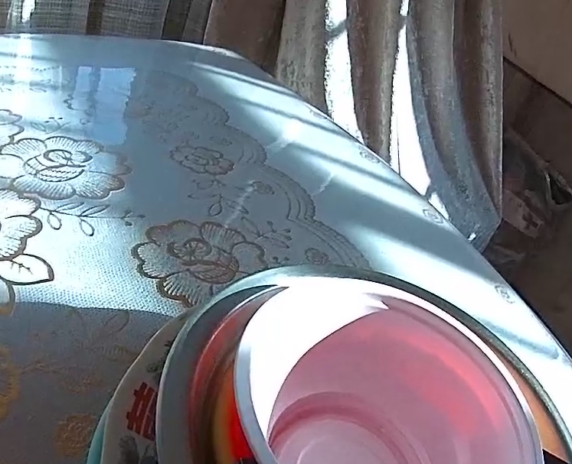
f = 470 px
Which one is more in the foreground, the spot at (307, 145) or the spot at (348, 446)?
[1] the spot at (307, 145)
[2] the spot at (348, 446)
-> 2
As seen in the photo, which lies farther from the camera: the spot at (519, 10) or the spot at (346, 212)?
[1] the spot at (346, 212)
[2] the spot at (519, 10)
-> 2
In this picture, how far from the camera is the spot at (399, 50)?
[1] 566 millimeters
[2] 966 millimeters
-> 2
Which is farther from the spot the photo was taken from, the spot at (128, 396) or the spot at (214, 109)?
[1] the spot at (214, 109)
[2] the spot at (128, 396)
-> 1
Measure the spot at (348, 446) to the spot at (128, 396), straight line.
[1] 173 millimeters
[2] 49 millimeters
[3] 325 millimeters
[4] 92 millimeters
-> 4
